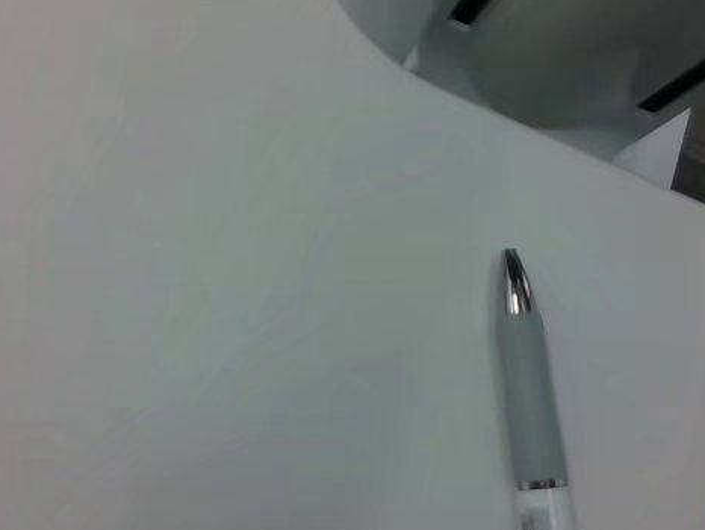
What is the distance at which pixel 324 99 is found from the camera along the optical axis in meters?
0.223

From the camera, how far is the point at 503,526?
209mm

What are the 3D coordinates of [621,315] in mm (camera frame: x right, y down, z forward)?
(67, 13, 230)

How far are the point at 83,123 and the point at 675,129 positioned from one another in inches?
26.74

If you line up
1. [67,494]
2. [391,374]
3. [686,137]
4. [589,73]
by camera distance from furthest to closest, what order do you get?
[686,137] → [589,73] → [391,374] → [67,494]

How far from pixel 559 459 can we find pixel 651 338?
0.045 metres

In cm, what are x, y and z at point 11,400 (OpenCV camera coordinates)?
(-7.0, 2.8, 18.9)

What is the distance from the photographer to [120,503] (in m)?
0.189

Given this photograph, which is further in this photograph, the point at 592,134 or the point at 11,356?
the point at 592,134

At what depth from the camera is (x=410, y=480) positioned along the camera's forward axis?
0.206 meters

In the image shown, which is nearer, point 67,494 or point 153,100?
point 67,494

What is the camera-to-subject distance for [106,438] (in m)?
0.192

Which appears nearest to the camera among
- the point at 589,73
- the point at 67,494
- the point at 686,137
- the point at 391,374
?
the point at 67,494

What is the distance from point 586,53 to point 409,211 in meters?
0.424

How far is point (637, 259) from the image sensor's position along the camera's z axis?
235 mm

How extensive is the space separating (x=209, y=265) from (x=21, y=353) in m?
0.043

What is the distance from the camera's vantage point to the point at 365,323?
21.2cm

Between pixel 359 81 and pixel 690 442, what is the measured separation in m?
0.121

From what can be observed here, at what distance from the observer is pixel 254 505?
19.6 cm

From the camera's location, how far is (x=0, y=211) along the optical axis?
0.646 feet

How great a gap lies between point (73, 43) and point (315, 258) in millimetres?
73

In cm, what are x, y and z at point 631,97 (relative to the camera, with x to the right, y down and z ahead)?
(19.0, -11.4, 63.0)

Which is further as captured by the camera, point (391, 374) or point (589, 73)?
point (589, 73)
